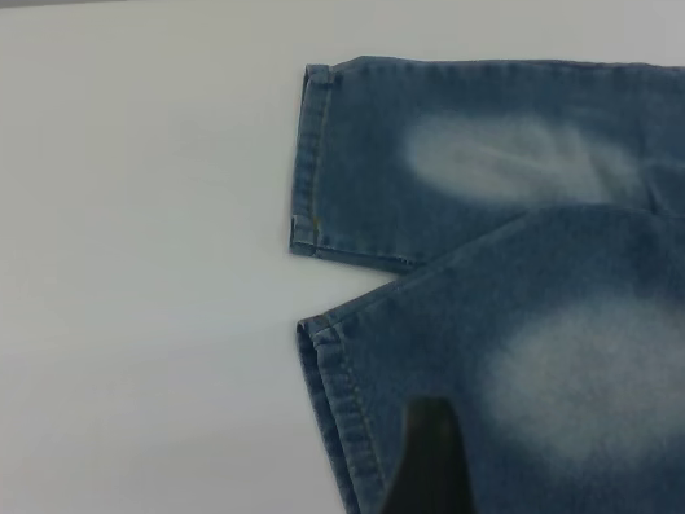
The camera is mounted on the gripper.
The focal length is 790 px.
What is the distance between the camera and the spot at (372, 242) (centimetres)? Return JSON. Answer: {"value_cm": 53.8}
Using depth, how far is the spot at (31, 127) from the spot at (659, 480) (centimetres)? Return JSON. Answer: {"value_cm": 48.4}
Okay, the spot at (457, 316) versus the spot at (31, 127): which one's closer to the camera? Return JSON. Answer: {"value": "spot at (457, 316)"}
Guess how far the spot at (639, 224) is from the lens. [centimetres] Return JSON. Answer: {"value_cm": 53.7}
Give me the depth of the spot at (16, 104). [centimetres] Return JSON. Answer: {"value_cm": 60.6}
